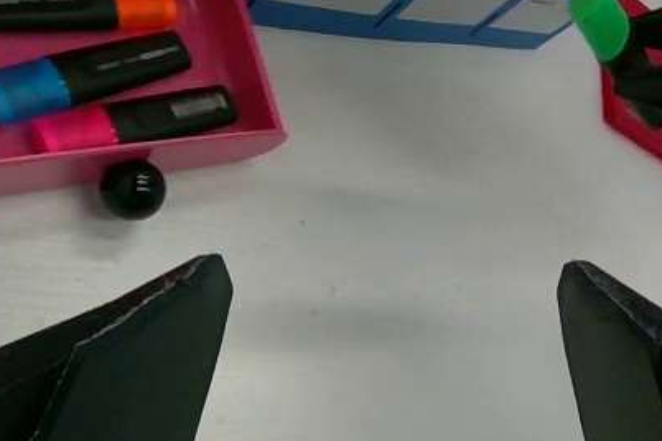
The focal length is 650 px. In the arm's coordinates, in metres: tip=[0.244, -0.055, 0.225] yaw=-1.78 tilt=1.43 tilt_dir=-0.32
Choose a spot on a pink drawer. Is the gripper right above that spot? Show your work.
Pink drawer: pixel (226, 27)
Going straight down, the gripper lands at: (120, 409)
Error right in the image ≈ 0.003 m
Error up in the image ≈ 0.209 m
Image right, in the arm's axes = (cos(yaw), sin(yaw)) = (cos(-1.78), sin(-1.78)) = (-0.208, -0.978)
Image up, in the arm's axes = (-sin(yaw), cos(yaw)) = (0.978, -0.208)
Move = error right × image right + error up × image up = 0.003 × (-0.208, -0.978) + 0.209 × (0.978, -0.208) = (0.204, -0.046) m
New position = tip + move = (0.244, -0.055) + (0.204, -0.046) = (0.448, -0.101) m
Distance to move = √(0.204² + (-0.046)²) = 0.209 m
Lined up (within 0.02 m)? 0.209 ≥ 0.02, so no
